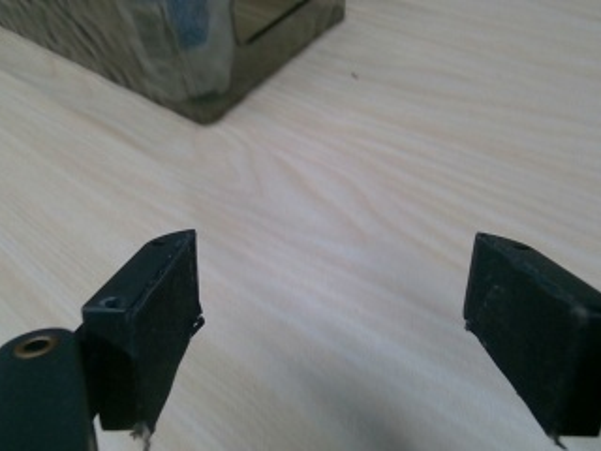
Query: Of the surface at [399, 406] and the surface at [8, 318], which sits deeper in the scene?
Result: surface at [8, 318]
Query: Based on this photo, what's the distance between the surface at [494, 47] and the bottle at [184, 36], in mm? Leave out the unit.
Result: 198
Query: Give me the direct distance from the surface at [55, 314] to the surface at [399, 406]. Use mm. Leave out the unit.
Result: 142
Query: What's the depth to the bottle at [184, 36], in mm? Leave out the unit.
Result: 192
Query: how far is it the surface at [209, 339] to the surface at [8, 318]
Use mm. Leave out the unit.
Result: 88
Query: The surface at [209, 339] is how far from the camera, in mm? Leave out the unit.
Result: 160
